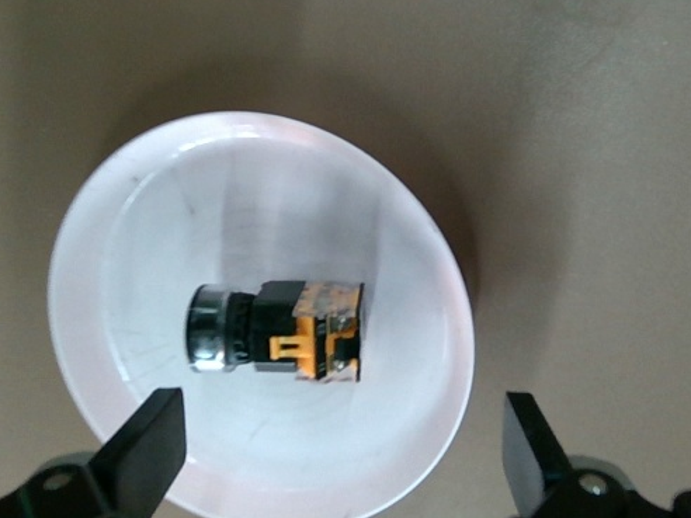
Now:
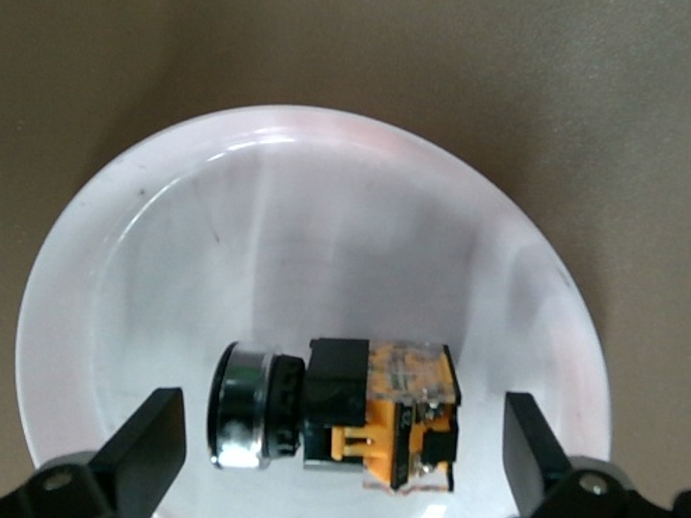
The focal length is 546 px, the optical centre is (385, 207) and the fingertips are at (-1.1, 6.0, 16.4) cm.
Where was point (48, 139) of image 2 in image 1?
[63, 142]
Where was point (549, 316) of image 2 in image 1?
[433, 259]
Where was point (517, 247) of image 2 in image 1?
[407, 211]
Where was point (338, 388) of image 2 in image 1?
[276, 311]
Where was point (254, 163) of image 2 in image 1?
[215, 154]
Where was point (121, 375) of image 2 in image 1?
[128, 317]
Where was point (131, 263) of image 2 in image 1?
[130, 231]
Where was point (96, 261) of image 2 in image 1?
[104, 231]
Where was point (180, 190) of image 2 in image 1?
[162, 176]
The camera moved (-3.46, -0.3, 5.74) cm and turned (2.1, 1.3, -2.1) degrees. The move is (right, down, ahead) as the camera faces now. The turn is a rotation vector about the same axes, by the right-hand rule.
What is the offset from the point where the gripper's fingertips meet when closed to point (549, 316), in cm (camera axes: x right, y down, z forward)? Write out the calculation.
In image 1: (433, 259)
Lens distortion: small
Without the rotation = (433, 259) rotated by (-2.1, -1.3, 2.1) degrees = (418, 281)
Disparity in x = 418 - 549 = -131 px
Pixels from centre = 418 - 385 = 33 px
Depth = (focal length * move right - pixels from centre * move ahead) / disparity = (546 * (-3.46) - 33 * 5.74) / (-131) = (-1889.16 - 189.42) / (-131) = -2078.58 / (-131) = 15.9 cm
Right of the camera = (x - centre x) * depth / focal length = (549 - 385) * 15.9 / 546 = 4.8 cm
Down from the camera = (y - centre y) * depth / focal length = (316 - 207) * 15.9 / 546 = 3.2 cm
Offset = (right, down, depth) - fingertips = (4.8, 3.2, 15.9) - (-1.1, 6.0, 16.4) = (5.9, -2.8, -0.5) cm
Is that point where the fingertips would close? no
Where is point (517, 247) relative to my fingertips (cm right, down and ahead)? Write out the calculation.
In image 1: (407, 211)
Lens distortion: small
Without the rotation = (407, 211) rotated by (-2.1, -1.3, 2.1) degrees = (394, 232)
Disparity in x = 394 - 517 = -123 px
Pixels from centre = 394 - 385 = 9 px
Depth = (focal length * move right - pixels from centre * move ahead) / disparity = (546 * (-3.46) - 9 * 5.74) / (-123) = (-1889.16 - 51.66) / (-123) = -1940.82 / (-123) = 15.8 cm
Right of the camera = (x - centre x) * depth / focal length = (517 - 385) * 15.8 / 546 = 3.8 cm
Down from the camera = (y - centre y) * depth / focal length = (247 - 207) * 15.8 / 546 = 1.2 cm
Offset = (right, down, depth) - fingertips = (3.8, 1.2, 15.8) - (-1.1, 6.0, 16.4) = (4.9, -4.8, -0.6) cm
Is that point where the fingertips would close? no
